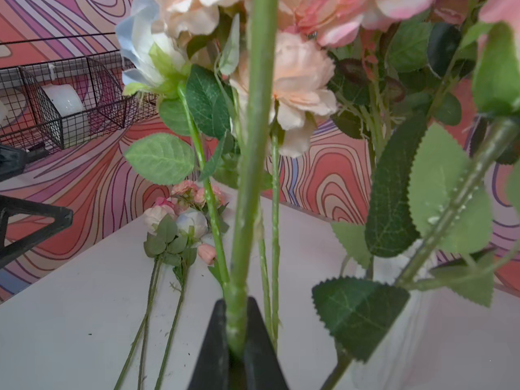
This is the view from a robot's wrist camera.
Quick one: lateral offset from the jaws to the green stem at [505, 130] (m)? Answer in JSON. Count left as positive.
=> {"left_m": -0.102}
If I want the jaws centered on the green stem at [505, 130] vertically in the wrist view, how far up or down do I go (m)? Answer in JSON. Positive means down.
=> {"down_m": -0.051}
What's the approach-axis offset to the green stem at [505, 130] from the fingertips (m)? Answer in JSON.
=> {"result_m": 0.030}
